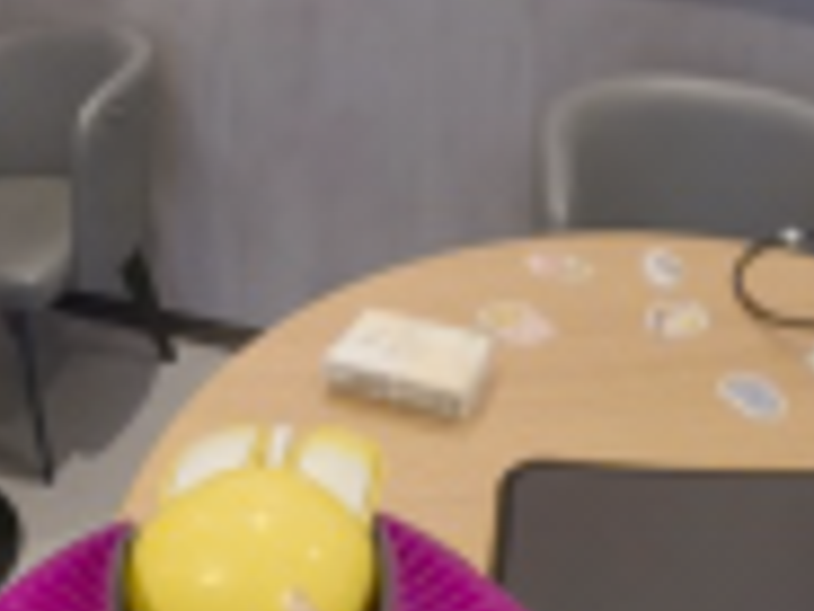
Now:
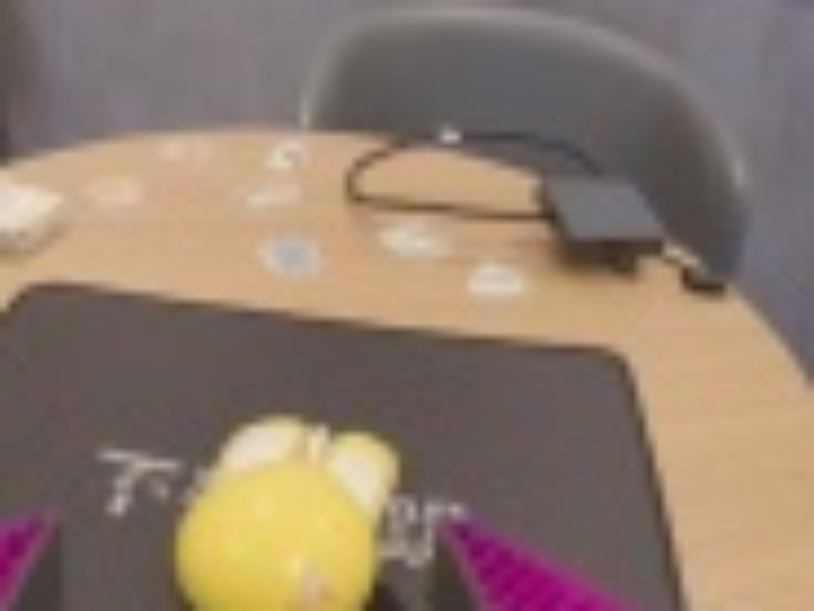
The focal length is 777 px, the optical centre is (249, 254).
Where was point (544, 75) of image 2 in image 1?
[750, 149]
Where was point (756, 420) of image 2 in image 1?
out of view
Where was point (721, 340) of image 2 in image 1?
out of view
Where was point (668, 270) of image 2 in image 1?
out of view
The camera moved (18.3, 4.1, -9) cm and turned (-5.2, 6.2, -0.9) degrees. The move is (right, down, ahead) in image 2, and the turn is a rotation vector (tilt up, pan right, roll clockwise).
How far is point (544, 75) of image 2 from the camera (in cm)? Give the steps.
Same point in image 1: (750, 149)
Lens distortion: too large to triangulate
Depth by eye ~ 110.8 cm
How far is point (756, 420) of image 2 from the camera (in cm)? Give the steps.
Same point in image 1: out of view, so can't triangulate
Depth by eye ~ 30.2 cm
